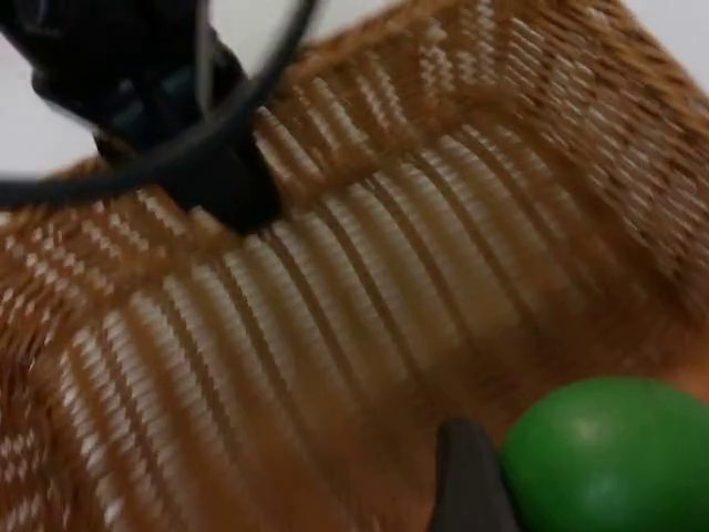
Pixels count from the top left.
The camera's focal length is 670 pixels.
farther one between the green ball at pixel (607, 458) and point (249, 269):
point (249, 269)
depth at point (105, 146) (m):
0.217
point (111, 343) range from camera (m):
0.291
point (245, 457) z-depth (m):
0.270
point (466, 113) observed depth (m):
0.316
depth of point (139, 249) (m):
0.288
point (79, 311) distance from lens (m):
0.294
